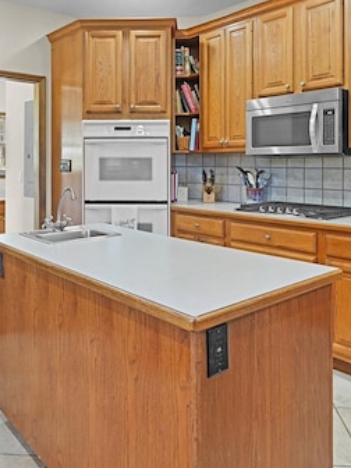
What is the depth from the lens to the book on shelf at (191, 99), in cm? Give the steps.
Edges: (188, 82), (189, 113)
True span parallel to the image plane ≈ 28.5 cm
Apparent span = √((189 - 188)² + (113 - 82)²) = 31 px
Focal length ≈ 460 px
Depth = focal length · true span / apparent span = 460 · 28.5 / 31 = 422.9 cm
